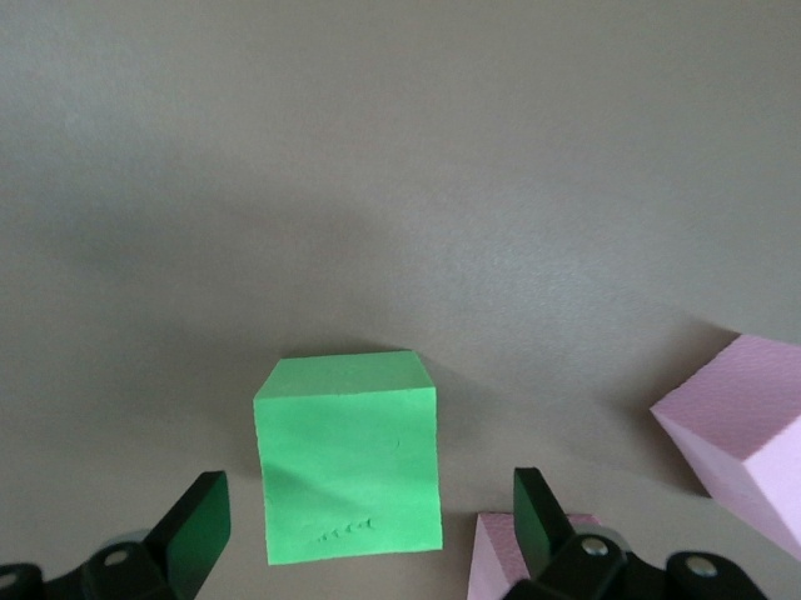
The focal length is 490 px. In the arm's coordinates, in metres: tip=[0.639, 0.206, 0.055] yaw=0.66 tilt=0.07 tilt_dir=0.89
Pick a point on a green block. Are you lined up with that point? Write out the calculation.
Green block: pixel (346, 424)
Spot straight below the gripper: (371, 475)
Offset right in the image ≈ -0.008 m
Offset up in the image ≈ 0.019 m
Image right, in the arm's axes = (cos(yaw), sin(yaw)) = (cos(0.66), sin(0.66)) = (0.790, 0.613)
Image up, in the arm's axes = (-sin(yaw), cos(yaw)) = (-0.613, 0.790)
Move = offset right * image right + offset up * image up = -0.008 * (0.790, 0.613) + 0.019 * (-0.613, 0.790) = (-0.018, 0.010) m
Goal = tip + move = (0.639, 0.206) + (-0.018, 0.010) = (0.621, 0.216) m
Length of the move = sqrt((-0.018)^2 + 0.010^2) = 0.021 m
Lined up (within 0.02 m)? 0.021 >= 0.02, so no
